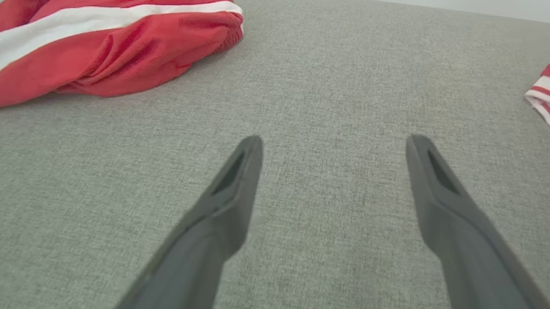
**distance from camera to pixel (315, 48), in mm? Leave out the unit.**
309

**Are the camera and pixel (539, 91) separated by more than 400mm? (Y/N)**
N

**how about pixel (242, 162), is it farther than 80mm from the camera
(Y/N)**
Y

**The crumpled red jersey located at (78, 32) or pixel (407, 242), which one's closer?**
pixel (407, 242)

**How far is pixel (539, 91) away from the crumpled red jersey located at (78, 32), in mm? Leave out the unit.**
334

